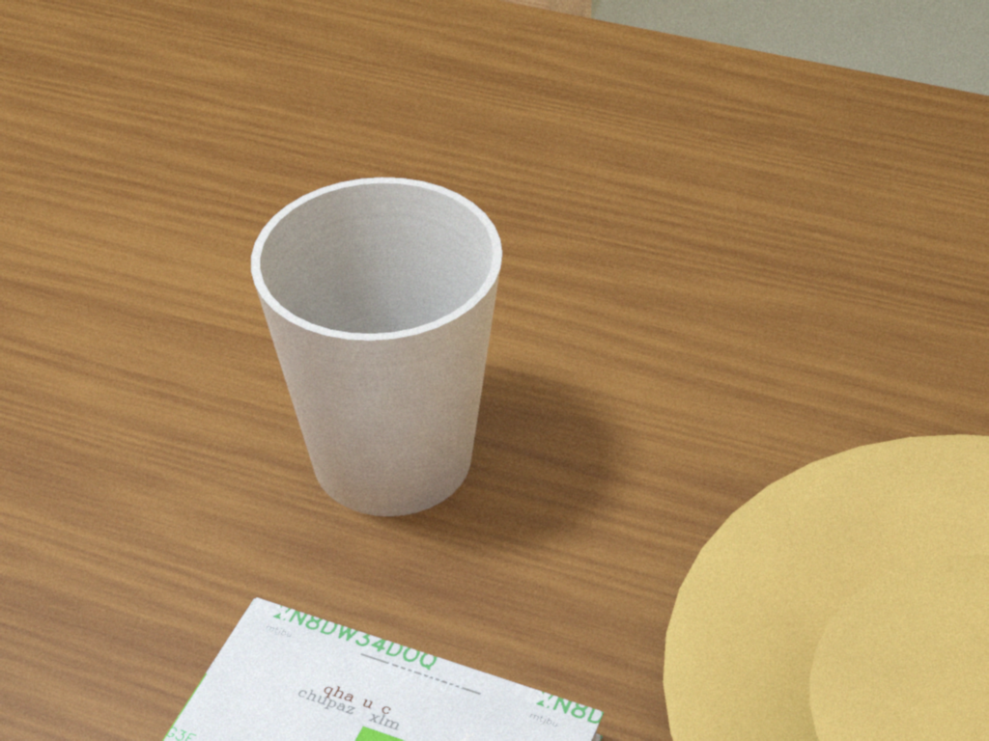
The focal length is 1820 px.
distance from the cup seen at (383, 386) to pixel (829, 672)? 18.3cm
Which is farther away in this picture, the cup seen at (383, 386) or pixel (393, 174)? pixel (393, 174)
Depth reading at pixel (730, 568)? 64.8cm
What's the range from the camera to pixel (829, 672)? 62.6cm
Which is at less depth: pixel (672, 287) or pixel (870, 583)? pixel (870, 583)
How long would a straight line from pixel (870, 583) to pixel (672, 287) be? 17.8cm
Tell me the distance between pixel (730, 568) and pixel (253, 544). 17.7cm
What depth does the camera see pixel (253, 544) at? 67.8cm
